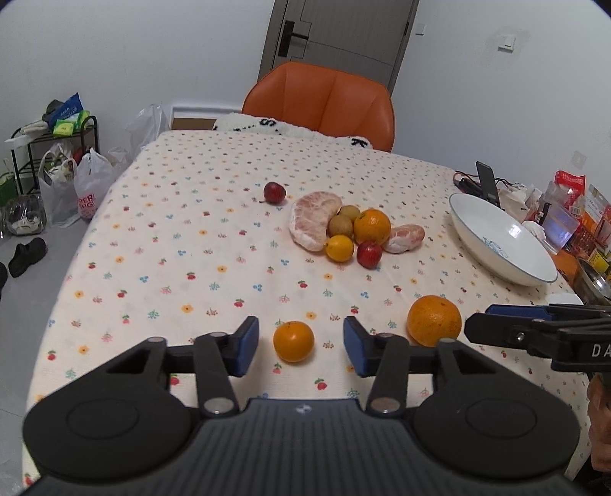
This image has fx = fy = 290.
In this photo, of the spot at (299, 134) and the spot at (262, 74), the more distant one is the spot at (262, 74).
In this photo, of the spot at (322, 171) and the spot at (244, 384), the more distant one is the spot at (322, 171).
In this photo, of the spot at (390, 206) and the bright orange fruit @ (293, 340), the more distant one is the spot at (390, 206).
